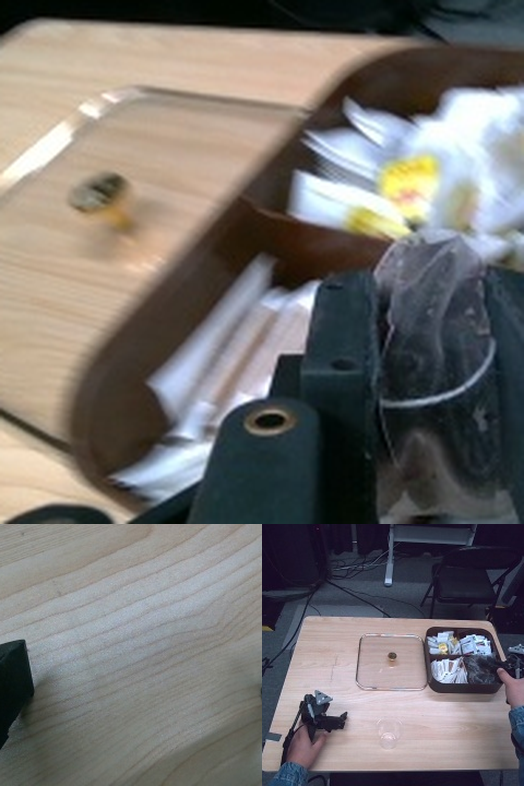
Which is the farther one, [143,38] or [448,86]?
[143,38]

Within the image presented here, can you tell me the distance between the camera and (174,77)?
1.692 ft

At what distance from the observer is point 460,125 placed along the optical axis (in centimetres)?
27.5

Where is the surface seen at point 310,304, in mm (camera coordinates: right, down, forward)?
(20, 17, 252)

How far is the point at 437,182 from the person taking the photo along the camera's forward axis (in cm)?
25.2

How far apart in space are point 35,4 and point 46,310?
1.346 m

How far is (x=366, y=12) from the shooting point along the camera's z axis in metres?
1.667

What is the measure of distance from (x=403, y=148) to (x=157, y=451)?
17.3cm

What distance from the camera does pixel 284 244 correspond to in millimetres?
269

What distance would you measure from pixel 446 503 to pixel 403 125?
0.801 ft

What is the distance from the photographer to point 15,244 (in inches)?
16.42

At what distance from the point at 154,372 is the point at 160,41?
41.0 cm

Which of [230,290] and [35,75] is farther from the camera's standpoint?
[35,75]

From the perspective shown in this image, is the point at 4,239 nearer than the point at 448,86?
No

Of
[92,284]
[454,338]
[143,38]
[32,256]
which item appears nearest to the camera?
[454,338]

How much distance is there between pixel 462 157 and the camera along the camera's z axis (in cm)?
25.4

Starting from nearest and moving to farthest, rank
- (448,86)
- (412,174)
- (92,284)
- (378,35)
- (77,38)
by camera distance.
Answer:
1. (412,174)
2. (448,86)
3. (92,284)
4. (77,38)
5. (378,35)

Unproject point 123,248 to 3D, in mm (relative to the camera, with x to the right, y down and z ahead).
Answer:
(-78, -8, 379)

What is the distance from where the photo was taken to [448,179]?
249mm

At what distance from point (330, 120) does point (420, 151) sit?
0.053m

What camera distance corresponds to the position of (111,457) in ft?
0.723

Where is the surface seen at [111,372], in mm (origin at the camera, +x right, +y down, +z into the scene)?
(-53, 40, 235)

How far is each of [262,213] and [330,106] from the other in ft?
0.247
